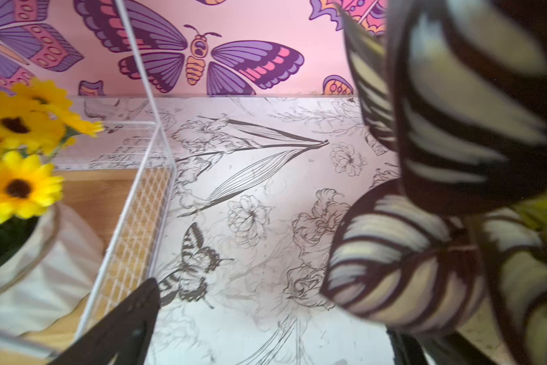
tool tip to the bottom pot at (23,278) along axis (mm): 42
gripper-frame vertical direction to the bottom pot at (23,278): down
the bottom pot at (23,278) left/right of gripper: left
